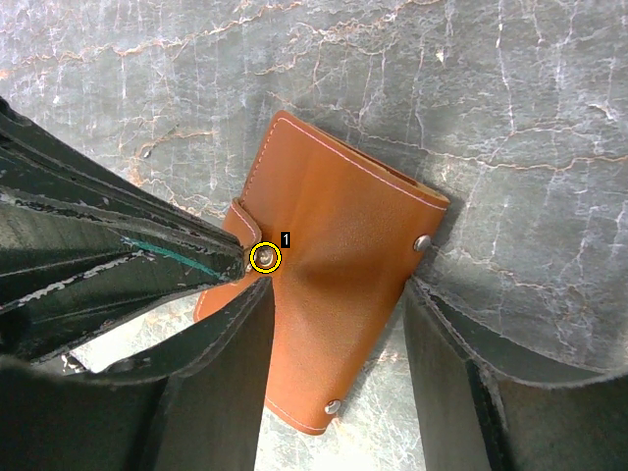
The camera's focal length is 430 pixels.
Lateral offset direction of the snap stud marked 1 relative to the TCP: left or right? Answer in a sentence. The lateral correction needed for the snap stud marked 1 is to the left.
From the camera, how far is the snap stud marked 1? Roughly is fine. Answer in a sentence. The distance between the lens and the snap stud marked 1 is 164 millimetres.
